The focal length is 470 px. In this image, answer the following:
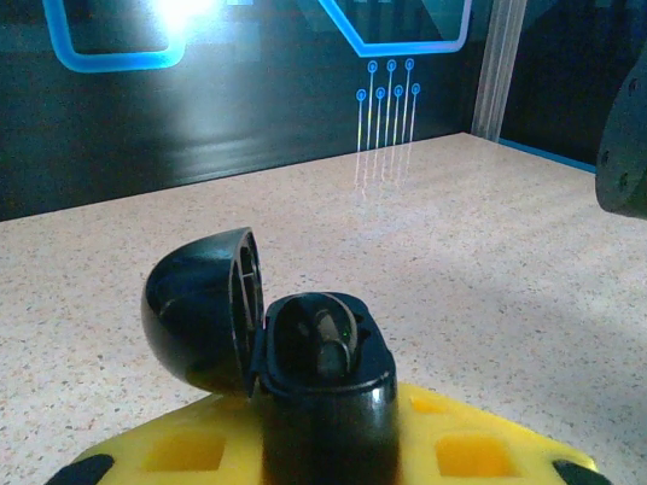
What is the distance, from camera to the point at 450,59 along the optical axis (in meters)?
0.763

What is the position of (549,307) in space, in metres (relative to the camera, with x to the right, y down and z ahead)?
(0.184, 0.052, 0.380)

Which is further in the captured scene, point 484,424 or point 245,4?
point 245,4

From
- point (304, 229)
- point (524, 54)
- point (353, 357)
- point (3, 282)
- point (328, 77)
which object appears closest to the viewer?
point (353, 357)

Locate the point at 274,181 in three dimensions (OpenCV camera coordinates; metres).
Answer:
(-0.063, -0.079, 0.606)

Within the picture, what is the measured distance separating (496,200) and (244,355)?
55.7cm

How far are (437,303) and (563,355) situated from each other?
0.097 meters

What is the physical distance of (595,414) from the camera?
0.929ft

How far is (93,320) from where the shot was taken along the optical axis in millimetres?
349

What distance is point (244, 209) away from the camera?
529 mm

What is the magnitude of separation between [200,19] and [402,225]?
32.2cm

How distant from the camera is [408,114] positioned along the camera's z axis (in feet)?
2.490

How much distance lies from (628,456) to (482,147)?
1.917 ft

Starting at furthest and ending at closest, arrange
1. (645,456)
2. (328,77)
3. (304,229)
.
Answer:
(328,77), (304,229), (645,456)

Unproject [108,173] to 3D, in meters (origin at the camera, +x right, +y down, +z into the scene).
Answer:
(-0.246, -0.079, 0.533)

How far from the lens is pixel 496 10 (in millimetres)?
760

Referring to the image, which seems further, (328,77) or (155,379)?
(328,77)

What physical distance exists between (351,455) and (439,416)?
0.055 feet

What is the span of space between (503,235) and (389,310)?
7.46 inches

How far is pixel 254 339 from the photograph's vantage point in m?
0.075

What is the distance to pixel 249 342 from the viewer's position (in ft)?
0.233

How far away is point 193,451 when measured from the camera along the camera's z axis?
0.218 feet

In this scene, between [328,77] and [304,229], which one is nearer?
[304,229]
